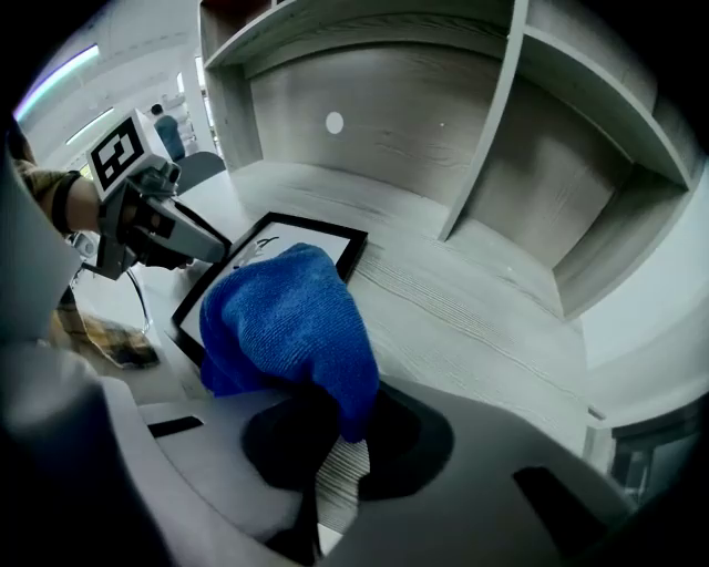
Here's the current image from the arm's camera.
As for the surface at (x=314, y=234) and the surface at (x=305, y=194), the farther away is the surface at (x=305, y=194).
Measured in 3D, the distance from the surface at (x=490, y=358) to the surface at (x=414, y=143) is 35.4 cm.
The surface at (x=490, y=358) is at a depth of 13.0 cm.
